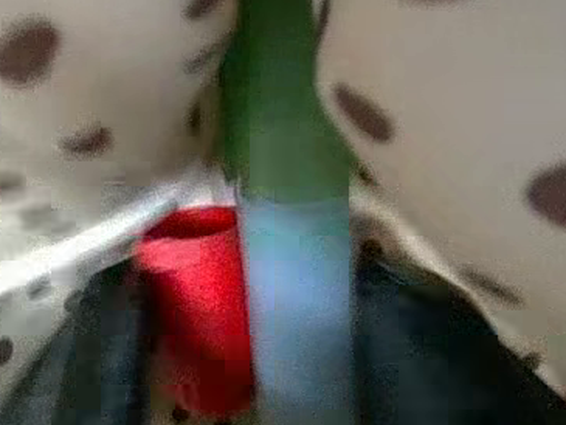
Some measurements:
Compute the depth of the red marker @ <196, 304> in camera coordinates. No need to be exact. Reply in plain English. The z-distance from the camera to the red marker @ <196, 304> is 9 centimeters.
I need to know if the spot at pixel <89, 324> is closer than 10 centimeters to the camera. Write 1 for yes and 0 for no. 1
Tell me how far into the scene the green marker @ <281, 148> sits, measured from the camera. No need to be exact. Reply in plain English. The green marker @ <281, 148> has a depth from the camera of 8 centimeters.
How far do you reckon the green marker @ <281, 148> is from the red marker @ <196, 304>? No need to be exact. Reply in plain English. Going straight from the green marker @ <281, 148> to the red marker @ <196, 304> covers 3 centimeters.
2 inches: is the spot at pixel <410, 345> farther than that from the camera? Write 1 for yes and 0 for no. 1
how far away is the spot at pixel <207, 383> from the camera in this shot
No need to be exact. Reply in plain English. From the lens, the spot at pixel <207, 383> is about 9 centimeters away.
